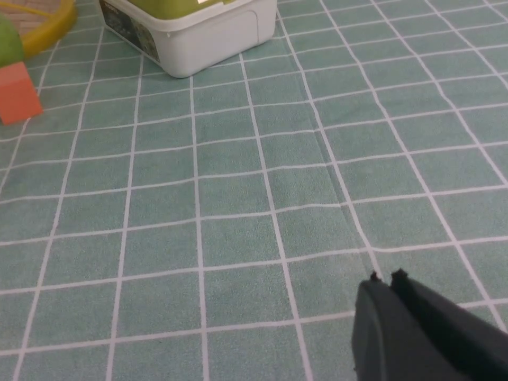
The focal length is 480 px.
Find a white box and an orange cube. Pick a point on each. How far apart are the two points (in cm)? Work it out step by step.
White box: at (186, 43), depth ≈ 41.5 cm
Orange cube: at (12, 91), depth ≈ 40.9 cm
Difference across the image ≈ 15.4 cm
Depth difference = 41.5 - 40.9 = 0.6 cm
Total distance = √(difference across the image² + depth difference²) = √(15.4² + 0.6²) = 15.4 cm
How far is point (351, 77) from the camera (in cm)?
40.5
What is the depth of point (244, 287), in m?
0.267
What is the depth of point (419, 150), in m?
0.329
